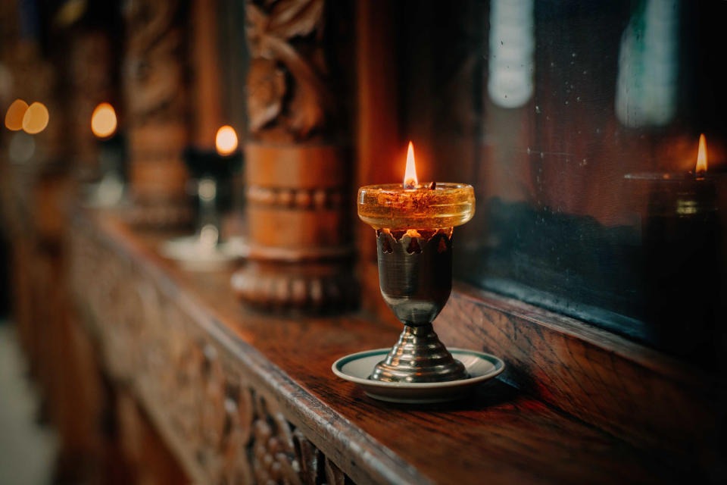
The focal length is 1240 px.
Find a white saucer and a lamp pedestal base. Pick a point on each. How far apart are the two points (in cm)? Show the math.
White saucer: pixel (417, 389), depth ≈ 88.4 cm
Lamp pedestal base: pixel (419, 359), depth ≈ 90.1 cm
Gap in the image plane ≈ 2.0 cm
Depth gap = 90.1 - 88.4 = 1.7 cm
Distance = sqrt(gap in the image plane^2 + depth gap^2) = sqrt(2.0^2 + 1.7^2) = 2.6 cm
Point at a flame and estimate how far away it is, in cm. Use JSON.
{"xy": [410, 170], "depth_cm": 89.5}
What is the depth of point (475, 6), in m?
1.089
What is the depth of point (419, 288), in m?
0.893
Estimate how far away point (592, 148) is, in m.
0.932
